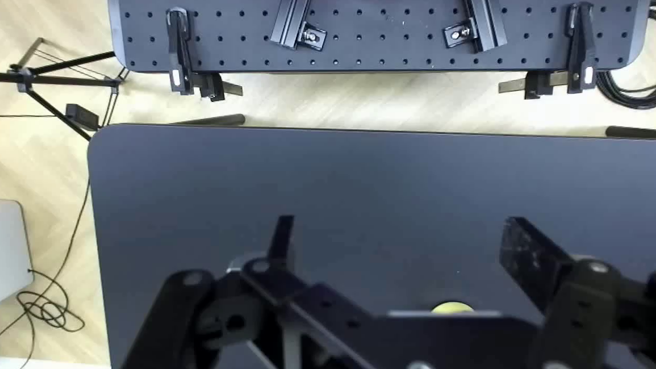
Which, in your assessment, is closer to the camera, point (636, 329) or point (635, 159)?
point (636, 329)

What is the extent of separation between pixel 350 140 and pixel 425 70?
140 mm

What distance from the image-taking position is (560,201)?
0.565m

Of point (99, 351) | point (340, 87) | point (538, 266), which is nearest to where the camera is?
point (538, 266)

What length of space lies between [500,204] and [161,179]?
51.5cm

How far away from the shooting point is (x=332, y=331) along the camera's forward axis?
82mm

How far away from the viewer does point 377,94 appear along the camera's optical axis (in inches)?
47.38

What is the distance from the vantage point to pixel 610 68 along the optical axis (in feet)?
1.535

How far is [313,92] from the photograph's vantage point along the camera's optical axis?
1216 millimetres

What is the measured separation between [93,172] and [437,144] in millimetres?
525

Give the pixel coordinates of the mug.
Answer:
[451,308]

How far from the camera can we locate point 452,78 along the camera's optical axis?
118.1cm

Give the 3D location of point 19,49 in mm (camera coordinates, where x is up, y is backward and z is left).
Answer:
(444, -1266, 1012)

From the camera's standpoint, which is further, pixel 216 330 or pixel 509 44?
pixel 509 44

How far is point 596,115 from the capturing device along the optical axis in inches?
46.74

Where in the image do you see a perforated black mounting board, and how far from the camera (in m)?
[379, 36], 0.489 m

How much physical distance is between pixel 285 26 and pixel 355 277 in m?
0.381

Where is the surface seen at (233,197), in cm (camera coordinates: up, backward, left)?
(-2.1, -59.2, 14.5)

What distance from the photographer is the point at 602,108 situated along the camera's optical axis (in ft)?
3.879
